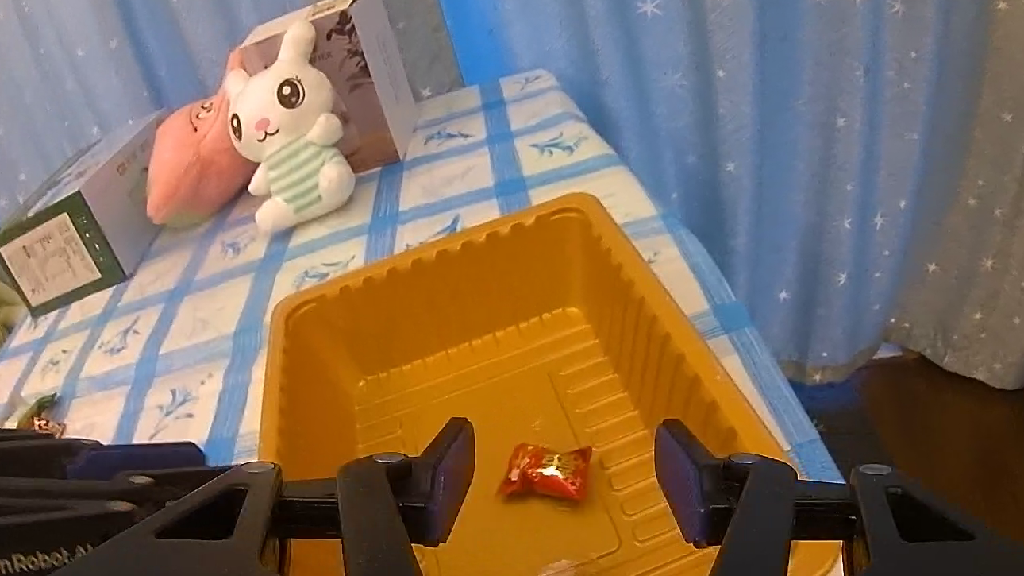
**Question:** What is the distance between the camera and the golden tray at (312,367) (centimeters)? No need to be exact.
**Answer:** About 33 centimeters.

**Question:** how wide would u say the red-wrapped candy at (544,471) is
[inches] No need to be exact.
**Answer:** Just about 1 inch.

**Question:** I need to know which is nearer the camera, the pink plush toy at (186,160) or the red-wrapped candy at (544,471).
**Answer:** It's the red-wrapped candy.

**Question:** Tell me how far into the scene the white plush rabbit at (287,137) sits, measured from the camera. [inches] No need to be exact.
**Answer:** Close to 20 inches.

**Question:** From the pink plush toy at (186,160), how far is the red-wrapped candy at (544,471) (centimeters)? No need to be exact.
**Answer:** Just about 55 centimeters.

